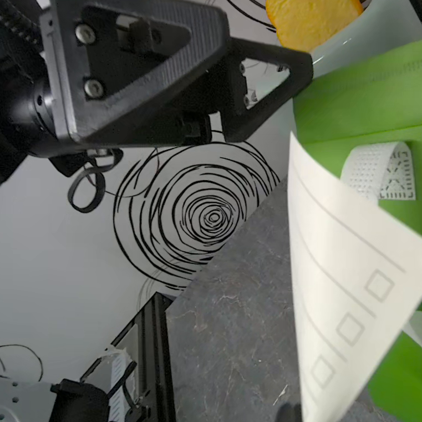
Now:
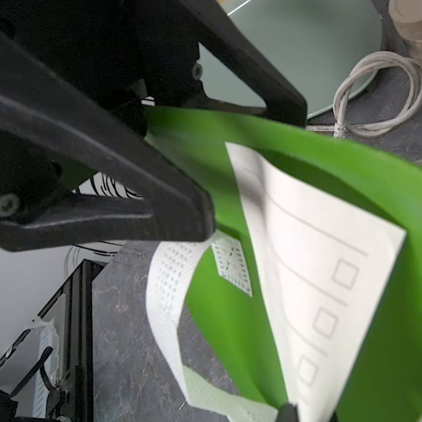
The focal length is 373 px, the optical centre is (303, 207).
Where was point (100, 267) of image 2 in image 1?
[171, 299]
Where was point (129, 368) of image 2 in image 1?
[213, 378]
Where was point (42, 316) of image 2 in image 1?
[115, 345]
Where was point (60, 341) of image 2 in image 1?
[135, 365]
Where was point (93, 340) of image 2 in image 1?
[171, 360]
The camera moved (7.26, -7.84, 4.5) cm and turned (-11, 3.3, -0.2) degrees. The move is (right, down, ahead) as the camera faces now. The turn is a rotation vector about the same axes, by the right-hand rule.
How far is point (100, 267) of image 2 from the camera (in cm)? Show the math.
In image 1: (171, 299)
Lens distortion: small, but non-square pixels can throw off triangulation
Depth by eye: about 71.3 cm
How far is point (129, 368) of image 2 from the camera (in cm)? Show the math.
In image 1: (213, 378)
Lens distortion: small, but non-square pixels can throw off triangulation
Depth by eye: about 47.8 cm
